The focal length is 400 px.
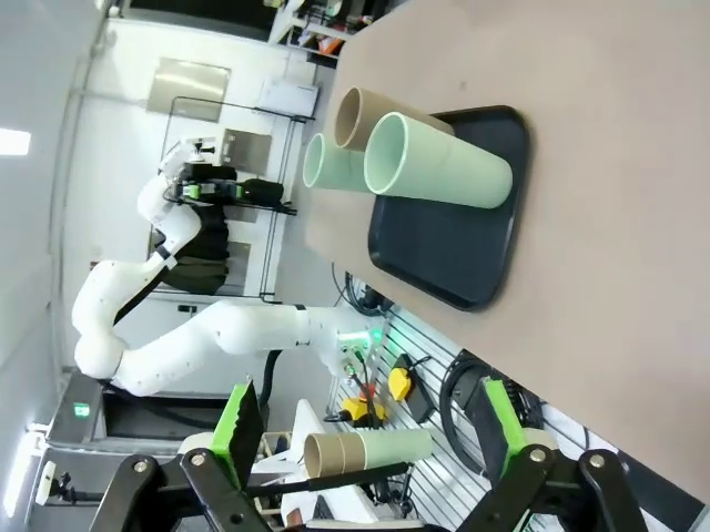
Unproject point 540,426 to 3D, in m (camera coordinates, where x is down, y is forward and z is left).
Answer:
(0.219, 0.531, -0.273)

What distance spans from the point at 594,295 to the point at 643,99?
0.655 ft

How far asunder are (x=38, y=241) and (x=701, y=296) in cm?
415.7

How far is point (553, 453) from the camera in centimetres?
9.8

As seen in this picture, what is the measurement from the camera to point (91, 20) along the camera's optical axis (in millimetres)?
2688

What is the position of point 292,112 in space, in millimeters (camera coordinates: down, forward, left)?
(-1703, 3822, 664)

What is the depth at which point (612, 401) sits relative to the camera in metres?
0.306

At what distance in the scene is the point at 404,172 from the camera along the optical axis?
1.231 feet

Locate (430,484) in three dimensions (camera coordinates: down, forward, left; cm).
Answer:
(41.9, 73.9, -15.0)

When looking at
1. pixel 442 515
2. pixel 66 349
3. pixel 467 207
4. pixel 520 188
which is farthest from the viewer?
pixel 66 349

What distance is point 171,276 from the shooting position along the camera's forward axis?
12.321 feet

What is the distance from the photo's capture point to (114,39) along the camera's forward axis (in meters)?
3.087

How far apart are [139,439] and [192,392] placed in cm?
86.4

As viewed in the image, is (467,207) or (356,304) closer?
(467,207)

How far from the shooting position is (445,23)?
22.83 inches

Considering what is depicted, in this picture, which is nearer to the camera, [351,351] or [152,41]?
[351,351]

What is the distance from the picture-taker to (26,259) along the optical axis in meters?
2.590

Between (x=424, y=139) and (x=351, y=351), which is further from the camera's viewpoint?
(x=351, y=351)

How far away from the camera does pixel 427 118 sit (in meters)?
0.527

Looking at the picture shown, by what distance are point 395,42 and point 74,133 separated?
400.2 centimetres

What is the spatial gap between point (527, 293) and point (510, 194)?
0.119 m

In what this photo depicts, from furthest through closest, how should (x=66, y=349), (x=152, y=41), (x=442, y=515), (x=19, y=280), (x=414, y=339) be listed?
(x=66, y=349)
(x=152, y=41)
(x=19, y=280)
(x=414, y=339)
(x=442, y=515)

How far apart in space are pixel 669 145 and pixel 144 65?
4.438 m
